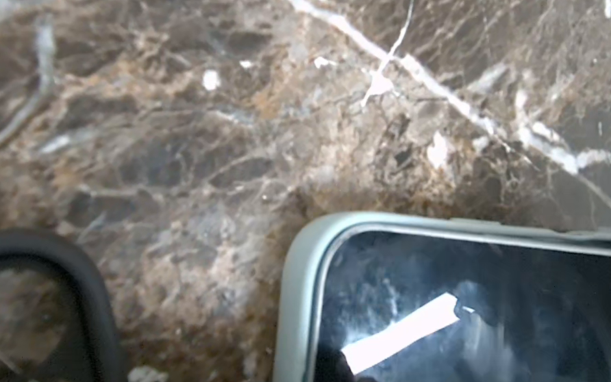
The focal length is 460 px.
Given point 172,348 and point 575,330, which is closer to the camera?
point 172,348

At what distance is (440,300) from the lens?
0.369 ft

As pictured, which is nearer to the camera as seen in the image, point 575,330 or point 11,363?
point 11,363

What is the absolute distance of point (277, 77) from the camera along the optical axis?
105 mm

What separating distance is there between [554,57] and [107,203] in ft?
0.50

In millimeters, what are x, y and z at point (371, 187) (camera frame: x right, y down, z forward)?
(17, -1, 119)

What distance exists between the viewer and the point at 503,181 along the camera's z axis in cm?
14.5

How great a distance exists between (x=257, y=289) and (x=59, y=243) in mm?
40

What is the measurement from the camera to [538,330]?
124 mm

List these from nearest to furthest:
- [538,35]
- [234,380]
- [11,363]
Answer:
1. [11,363]
2. [234,380]
3. [538,35]

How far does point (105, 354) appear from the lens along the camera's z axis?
0.282 feet

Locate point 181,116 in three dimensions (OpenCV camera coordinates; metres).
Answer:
(-0.026, -0.015, 0.094)

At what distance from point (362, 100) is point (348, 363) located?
0.192 feet

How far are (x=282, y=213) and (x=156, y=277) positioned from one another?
1.17 inches

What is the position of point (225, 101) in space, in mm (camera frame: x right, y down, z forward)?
(-17, -18, 99)

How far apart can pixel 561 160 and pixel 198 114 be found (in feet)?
0.42

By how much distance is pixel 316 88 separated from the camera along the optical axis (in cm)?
11.1

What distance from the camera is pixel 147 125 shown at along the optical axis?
9.1 cm

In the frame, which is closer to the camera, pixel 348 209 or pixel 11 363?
pixel 11 363

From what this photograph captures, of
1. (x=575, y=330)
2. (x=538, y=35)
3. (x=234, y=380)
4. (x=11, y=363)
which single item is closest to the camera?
(x=11, y=363)

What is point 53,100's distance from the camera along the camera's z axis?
0.08m

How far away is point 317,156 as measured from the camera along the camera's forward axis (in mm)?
111

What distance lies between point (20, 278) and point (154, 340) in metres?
0.03
